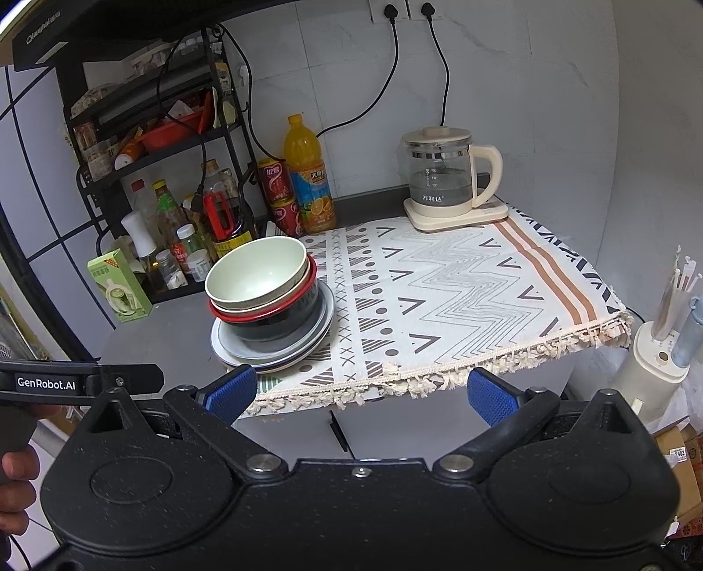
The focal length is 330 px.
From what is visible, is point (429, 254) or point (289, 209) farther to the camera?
point (289, 209)

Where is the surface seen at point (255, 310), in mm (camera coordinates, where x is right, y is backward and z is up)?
(-129, -391, -26)

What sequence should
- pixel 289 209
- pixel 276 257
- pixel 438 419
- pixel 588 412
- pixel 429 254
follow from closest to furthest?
pixel 588 412 < pixel 276 257 < pixel 438 419 < pixel 429 254 < pixel 289 209

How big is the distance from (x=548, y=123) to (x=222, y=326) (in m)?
0.960

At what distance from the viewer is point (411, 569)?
33mm

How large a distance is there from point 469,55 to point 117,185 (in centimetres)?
95.4

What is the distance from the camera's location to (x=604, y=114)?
72.0 cm

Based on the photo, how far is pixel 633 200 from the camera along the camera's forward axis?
2.608 feet

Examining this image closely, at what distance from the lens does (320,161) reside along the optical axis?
685 millimetres

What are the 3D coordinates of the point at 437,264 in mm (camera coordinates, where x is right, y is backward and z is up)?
(140, -589, 46)

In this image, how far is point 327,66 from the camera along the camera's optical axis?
612 mm

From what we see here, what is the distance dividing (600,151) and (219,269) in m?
1.145

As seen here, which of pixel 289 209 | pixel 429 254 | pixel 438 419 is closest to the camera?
pixel 438 419

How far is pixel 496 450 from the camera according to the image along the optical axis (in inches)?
2.37

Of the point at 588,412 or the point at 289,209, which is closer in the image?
the point at 588,412

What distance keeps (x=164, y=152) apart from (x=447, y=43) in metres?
0.672

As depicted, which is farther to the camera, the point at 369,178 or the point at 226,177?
the point at 369,178

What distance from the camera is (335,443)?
563mm

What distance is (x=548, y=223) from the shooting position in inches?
37.07

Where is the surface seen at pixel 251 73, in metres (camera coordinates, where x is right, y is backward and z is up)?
(-0.247, -0.595, 0.489)

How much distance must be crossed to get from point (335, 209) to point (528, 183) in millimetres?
578

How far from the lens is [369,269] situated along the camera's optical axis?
2.011 feet

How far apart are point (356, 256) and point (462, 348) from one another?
0.308 meters
